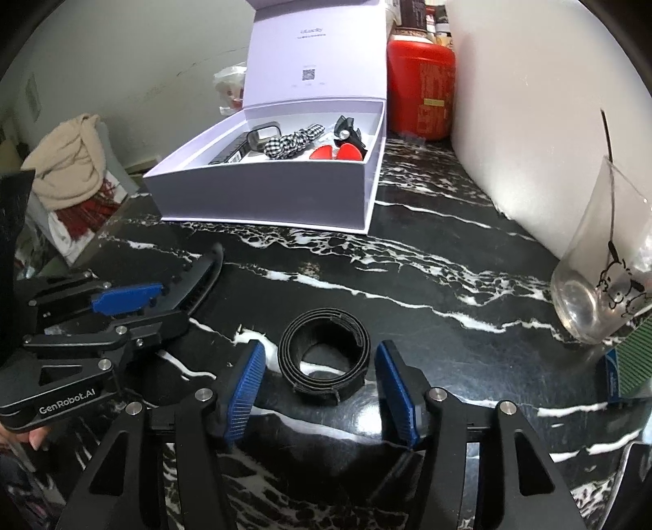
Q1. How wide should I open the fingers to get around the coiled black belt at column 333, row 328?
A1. ~4.0 centimeters.

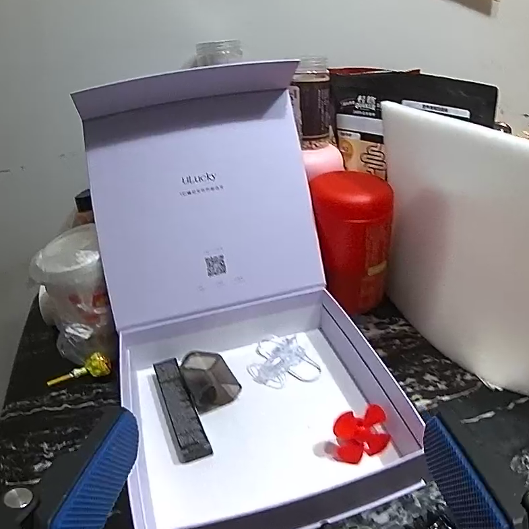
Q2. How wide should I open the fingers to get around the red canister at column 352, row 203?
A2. ~7.9 centimeters.

